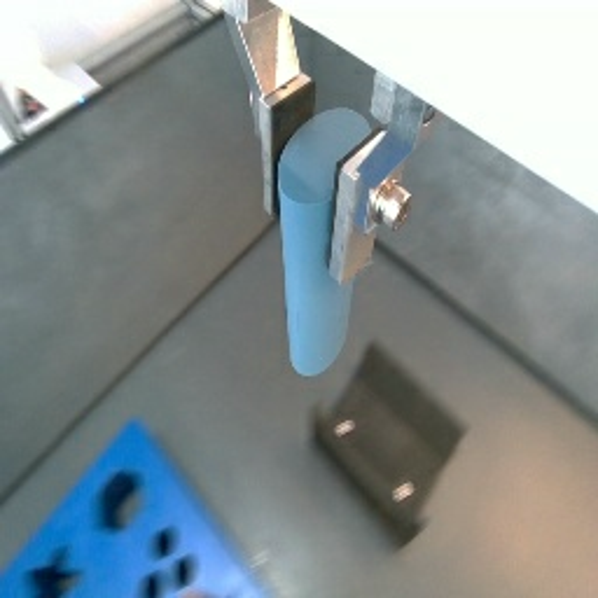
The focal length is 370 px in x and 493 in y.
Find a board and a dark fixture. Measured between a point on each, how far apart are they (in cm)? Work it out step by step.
Board: pixel (103, 536), depth: about 32.3 cm
Dark fixture: pixel (386, 444), depth: about 39.3 cm
Gap across the image: about 27.3 cm
Depth gap = 39.3 - 32.3 = 7.0 cm
Straight-line distance = sqrt(gap across the image^2 + depth gap^2) = sqrt(27.3^2 + 7.0^2) = 28.2 cm
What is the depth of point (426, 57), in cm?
7.0
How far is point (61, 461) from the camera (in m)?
0.403
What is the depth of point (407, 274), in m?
0.500
